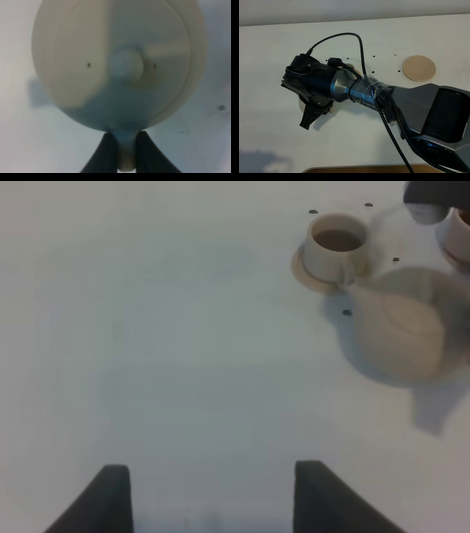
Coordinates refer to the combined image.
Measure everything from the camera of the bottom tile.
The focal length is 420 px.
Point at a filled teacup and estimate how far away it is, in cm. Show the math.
Pixel: (335, 245)
Edges: (336, 214), (336, 282)
Apparent span = 282 - 214 = 68 px
Real span ≈ 6.8 cm
Distance = focal length · real span / apparent span = 420 · 6.8 / 68 = 42.0 cm
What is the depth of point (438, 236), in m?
0.453
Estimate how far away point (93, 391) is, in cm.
37.3
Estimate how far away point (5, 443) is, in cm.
34.9
